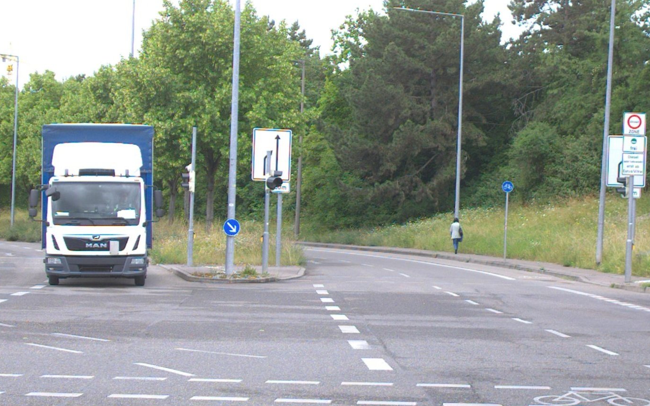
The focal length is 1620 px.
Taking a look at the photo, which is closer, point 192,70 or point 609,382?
point 609,382

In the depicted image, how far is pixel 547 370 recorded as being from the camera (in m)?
17.0

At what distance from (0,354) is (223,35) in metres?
42.1

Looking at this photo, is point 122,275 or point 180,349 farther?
point 122,275

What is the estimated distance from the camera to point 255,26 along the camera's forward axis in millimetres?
59683

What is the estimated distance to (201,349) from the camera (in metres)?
19.1

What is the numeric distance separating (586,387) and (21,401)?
5345mm

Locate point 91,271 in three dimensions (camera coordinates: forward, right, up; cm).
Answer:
(3650, -527, -152)

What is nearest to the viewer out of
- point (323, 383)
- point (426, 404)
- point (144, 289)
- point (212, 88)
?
point (426, 404)

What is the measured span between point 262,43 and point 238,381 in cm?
4565

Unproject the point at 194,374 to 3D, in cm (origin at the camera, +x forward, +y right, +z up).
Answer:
(1572, -127, -166)

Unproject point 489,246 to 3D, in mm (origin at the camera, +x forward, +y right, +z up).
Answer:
(72539, 7361, -1937)

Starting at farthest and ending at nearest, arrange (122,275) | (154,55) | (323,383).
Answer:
(154,55)
(122,275)
(323,383)

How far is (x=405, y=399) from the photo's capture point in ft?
45.5

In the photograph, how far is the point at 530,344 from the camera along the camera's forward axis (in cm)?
2098

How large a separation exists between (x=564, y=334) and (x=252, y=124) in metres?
37.2

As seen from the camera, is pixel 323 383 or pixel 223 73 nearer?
pixel 323 383

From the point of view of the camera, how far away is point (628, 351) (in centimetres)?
2003

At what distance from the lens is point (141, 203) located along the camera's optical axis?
3735 cm

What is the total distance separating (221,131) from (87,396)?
44.9 m

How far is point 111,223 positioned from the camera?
36491mm

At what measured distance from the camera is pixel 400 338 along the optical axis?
70.8ft

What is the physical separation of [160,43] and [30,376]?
2166 inches
